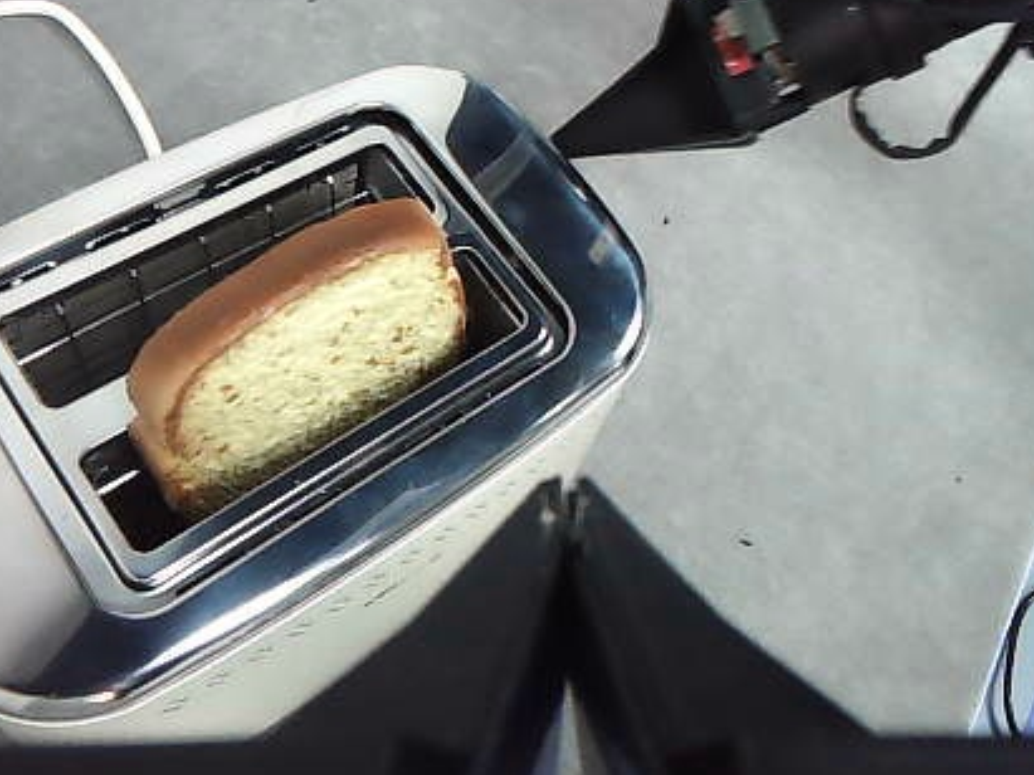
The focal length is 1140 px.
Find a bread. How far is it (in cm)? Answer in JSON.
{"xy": [348, 315], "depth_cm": 35.0}
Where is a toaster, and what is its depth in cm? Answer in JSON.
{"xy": [84, 612], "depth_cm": 31.2}
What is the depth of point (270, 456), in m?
0.361
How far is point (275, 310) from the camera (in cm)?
33.4
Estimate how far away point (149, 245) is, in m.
0.375
